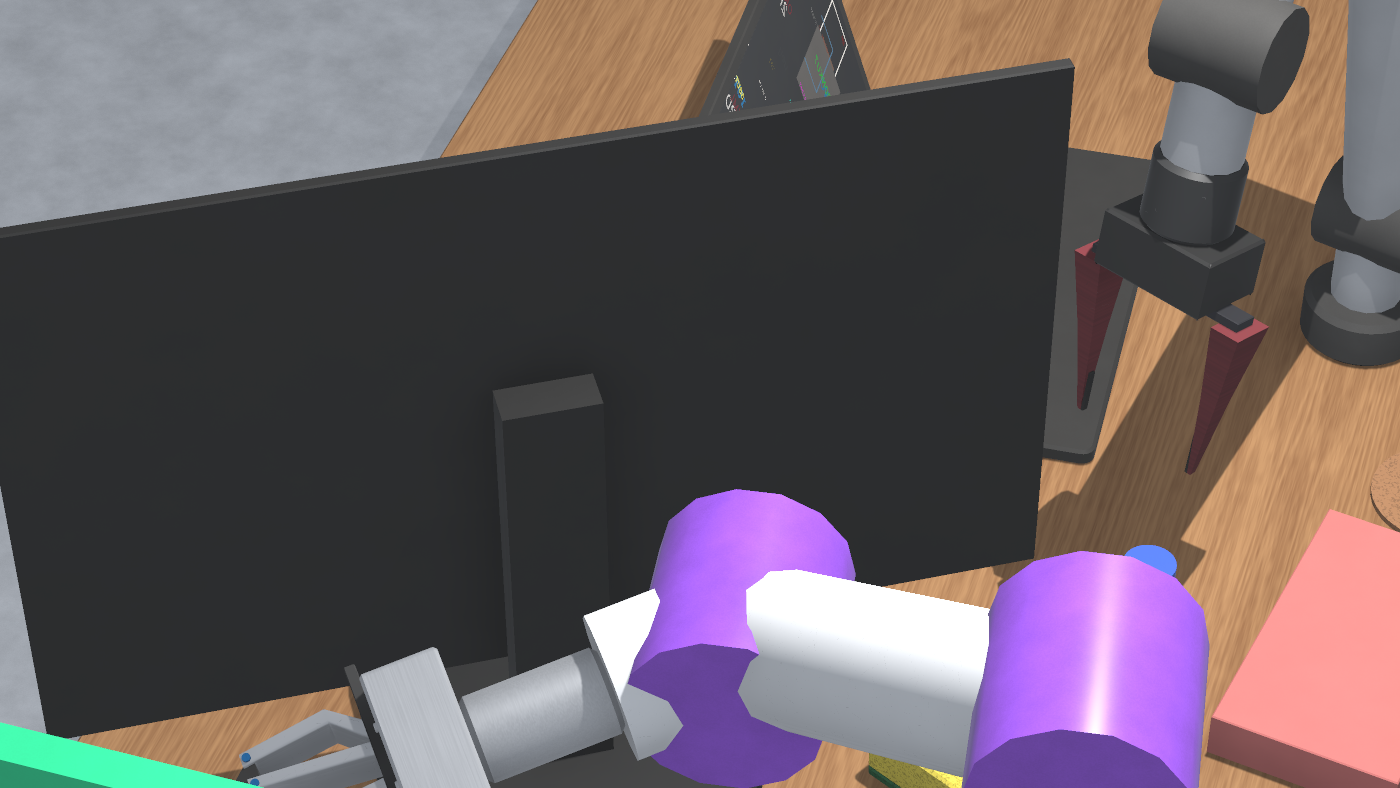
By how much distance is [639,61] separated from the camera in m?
2.555

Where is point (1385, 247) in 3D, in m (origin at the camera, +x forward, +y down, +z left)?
(2.231, -0.094, -0.439)

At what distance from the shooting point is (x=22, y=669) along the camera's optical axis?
3.076 meters

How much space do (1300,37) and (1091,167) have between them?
0.570 m

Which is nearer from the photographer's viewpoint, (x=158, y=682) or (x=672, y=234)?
(x=672, y=234)

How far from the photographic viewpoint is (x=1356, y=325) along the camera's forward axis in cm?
227.6

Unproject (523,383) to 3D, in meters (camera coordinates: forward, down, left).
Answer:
(1.864, -0.006, 0.094)

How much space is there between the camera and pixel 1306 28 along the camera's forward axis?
187.4 centimetres

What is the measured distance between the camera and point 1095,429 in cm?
223.4

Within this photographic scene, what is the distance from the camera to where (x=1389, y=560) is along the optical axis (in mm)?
2116

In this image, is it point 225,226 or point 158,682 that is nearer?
point 225,226

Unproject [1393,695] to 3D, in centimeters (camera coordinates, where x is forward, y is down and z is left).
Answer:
(203.2, 17.6, -40.5)

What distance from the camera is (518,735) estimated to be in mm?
1715

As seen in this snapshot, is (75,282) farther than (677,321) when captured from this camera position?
No

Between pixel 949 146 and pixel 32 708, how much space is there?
1.462 metres

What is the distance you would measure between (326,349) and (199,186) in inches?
71.55

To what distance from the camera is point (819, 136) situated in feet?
5.921

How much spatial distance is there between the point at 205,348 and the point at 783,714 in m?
0.363

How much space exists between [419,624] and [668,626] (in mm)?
300

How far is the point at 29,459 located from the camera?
181.2 cm

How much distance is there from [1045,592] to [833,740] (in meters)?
0.167
